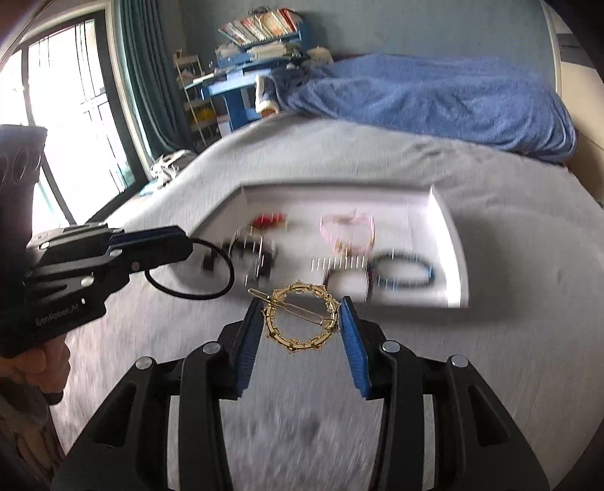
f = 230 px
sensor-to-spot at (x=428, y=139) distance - 57.9 cm
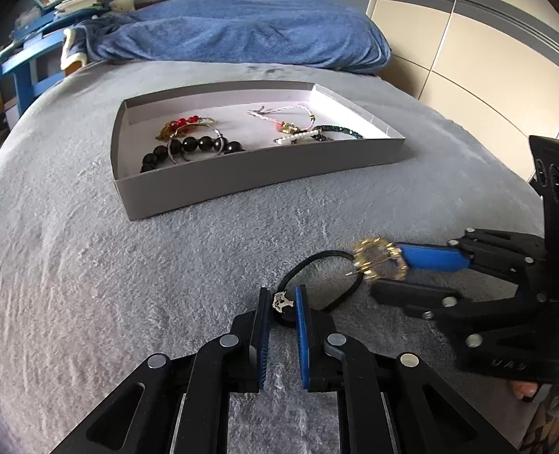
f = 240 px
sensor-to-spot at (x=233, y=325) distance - 8.9 cm
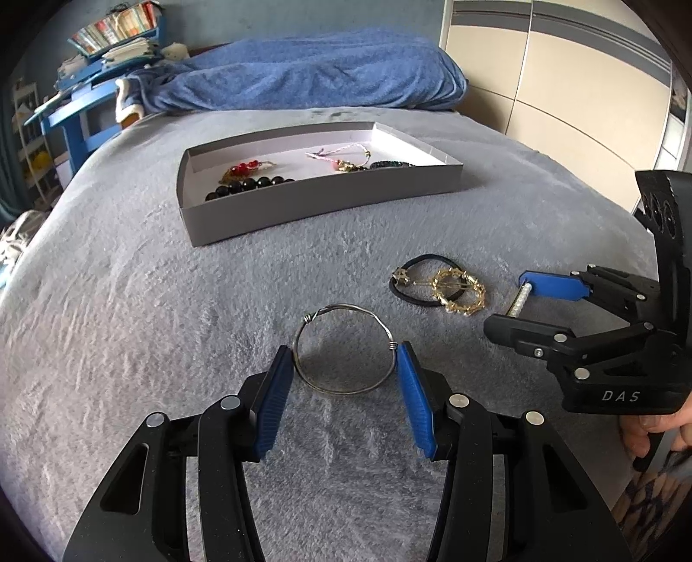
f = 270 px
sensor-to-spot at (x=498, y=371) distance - 12.7 cm
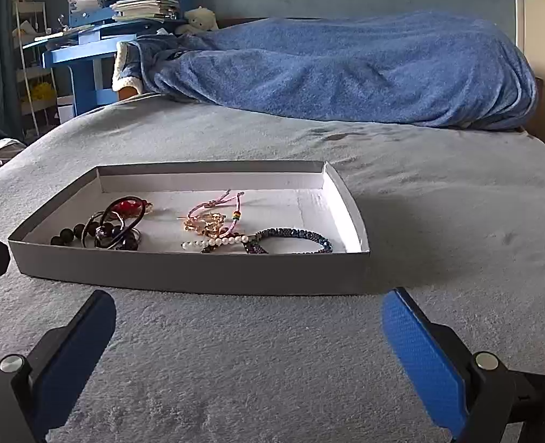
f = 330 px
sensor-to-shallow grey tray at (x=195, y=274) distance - 22.3 cm
